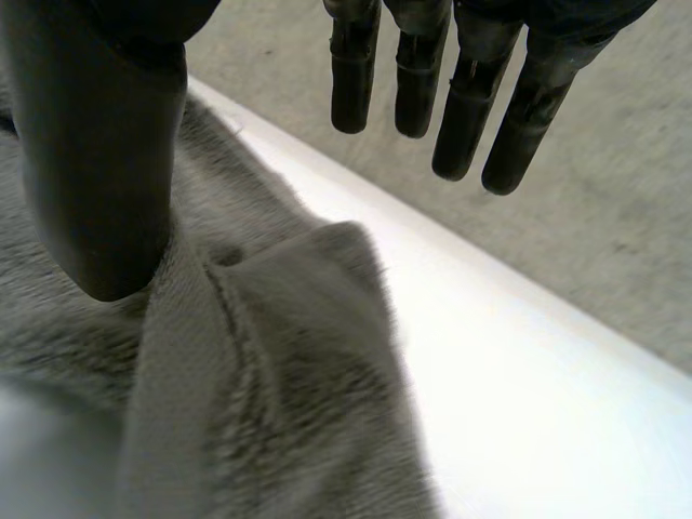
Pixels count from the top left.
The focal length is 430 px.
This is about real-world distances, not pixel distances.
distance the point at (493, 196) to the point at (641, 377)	30.2 cm
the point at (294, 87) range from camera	70.1 cm
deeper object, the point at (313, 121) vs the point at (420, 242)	the point at (313, 121)
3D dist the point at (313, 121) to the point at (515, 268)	39.9 cm
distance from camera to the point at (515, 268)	65.1 cm
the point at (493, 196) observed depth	64.0 cm
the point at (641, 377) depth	46.9 cm
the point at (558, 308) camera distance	56.7 cm
